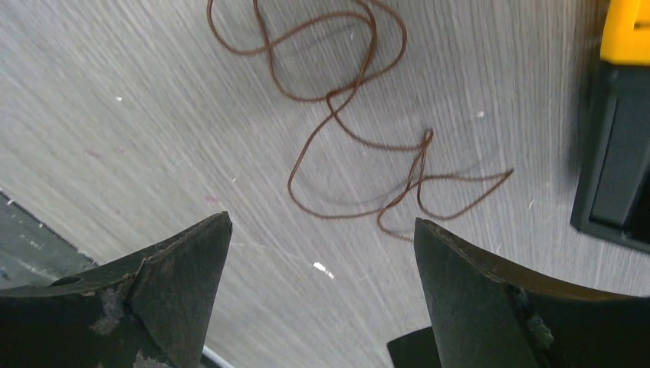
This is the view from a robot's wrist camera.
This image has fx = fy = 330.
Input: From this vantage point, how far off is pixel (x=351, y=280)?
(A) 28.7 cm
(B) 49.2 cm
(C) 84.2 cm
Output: A
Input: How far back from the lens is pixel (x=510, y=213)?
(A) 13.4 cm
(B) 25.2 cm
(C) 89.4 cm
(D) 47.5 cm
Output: B
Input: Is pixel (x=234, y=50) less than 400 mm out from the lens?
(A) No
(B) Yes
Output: B
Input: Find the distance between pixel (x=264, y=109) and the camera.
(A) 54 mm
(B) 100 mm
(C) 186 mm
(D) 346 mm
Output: C
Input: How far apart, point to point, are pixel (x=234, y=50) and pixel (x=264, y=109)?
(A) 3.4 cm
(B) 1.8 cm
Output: A
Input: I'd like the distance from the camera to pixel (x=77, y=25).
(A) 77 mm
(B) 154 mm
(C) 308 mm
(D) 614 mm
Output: B
